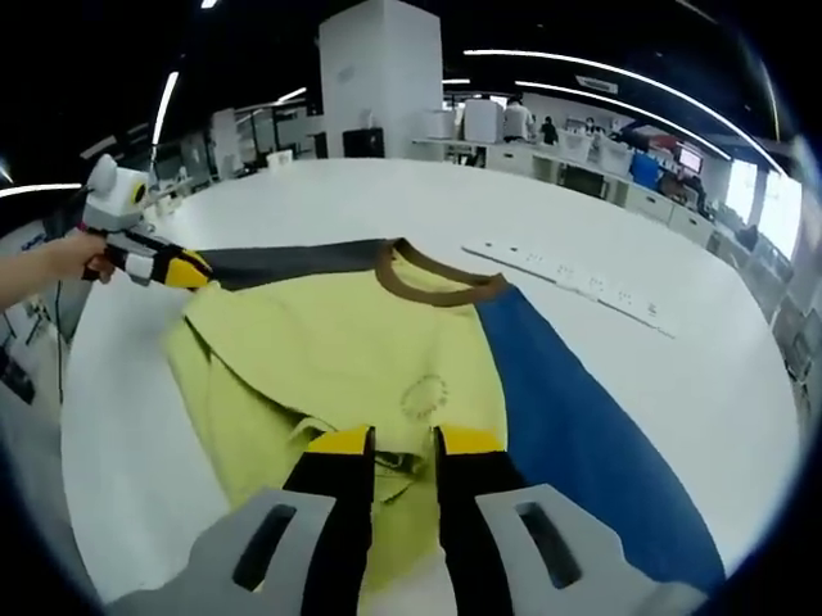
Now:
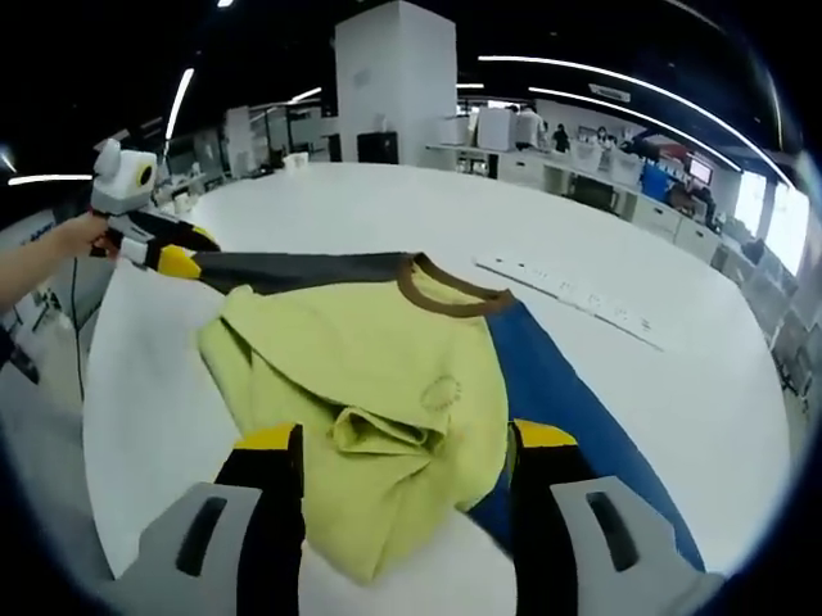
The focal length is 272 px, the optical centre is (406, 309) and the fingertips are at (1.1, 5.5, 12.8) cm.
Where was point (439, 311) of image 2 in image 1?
[422, 300]
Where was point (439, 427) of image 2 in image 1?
[415, 448]
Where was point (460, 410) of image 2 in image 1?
[446, 415]
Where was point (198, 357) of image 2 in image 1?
[165, 361]
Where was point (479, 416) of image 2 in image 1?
[471, 421]
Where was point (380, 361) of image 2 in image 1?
[352, 360]
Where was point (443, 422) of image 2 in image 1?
[424, 434]
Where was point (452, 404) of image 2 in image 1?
[436, 410]
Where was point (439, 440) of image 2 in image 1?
[419, 461]
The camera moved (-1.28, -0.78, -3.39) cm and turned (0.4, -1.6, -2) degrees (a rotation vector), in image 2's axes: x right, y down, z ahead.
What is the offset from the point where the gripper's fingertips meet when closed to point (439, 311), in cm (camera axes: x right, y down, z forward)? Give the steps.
In image 1: (422, 300)
Lens distortion: small
Without the rotation = (422, 300) rotated by (-0.4, 1.6, 2) degrees = (430, 303)
Parallax in x = 430 - 439 = -9 px, too small to triangulate
Estimated depth ≈ 27.8 cm
Right of the camera = (x - centre x) * depth / focal length = (439 - 406) * 27.8 / 272 = 3.4 cm
Down from the camera = (y - centre y) * depth / focal length = (311 - 309) * 27.8 / 272 = 0.2 cm
From the fingertips = (right, down, depth) - fingertips = (3.4, 0.2, 27.8) - (1.1, 5.5, 12.8) = (2.3, -5.3, 15.0) cm
Is that point where the fingertips would close? no
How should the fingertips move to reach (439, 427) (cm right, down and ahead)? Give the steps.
In image 1: (415, 448)
Lens distortion: too large to triangulate
Estimated depth ≈ 16.0 cm
Right of the camera ≈ 2.1 cm
Down from the camera ≈ 7.5 cm
From the fingertips = (right, down, depth) - fingertips = (2.1, 7.5, 16.0) - (1.1, 5.5, 12.8) = (1.0, 2.0, 3.2) cm
Is that point where the fingertips would close? no
